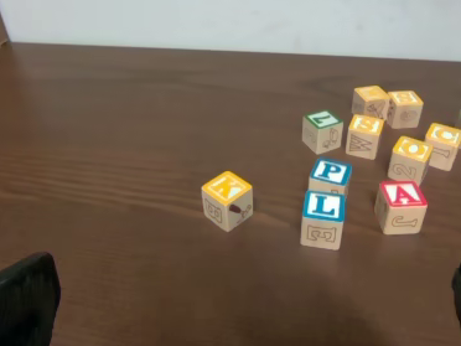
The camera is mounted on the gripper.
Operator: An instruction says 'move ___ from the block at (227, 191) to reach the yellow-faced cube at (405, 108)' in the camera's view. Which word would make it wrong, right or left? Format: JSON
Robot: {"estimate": "left"}
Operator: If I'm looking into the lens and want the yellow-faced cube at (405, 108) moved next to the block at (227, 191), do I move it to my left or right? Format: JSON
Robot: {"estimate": "right"}
